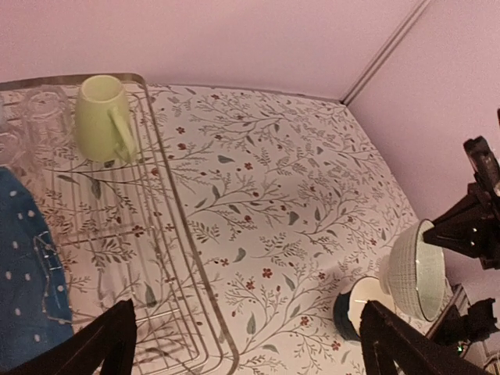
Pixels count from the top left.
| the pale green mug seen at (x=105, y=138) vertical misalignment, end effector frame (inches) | 0.3 up |
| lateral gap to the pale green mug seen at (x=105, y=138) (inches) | 7.3 left |
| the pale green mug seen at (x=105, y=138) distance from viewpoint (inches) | 12.1 |
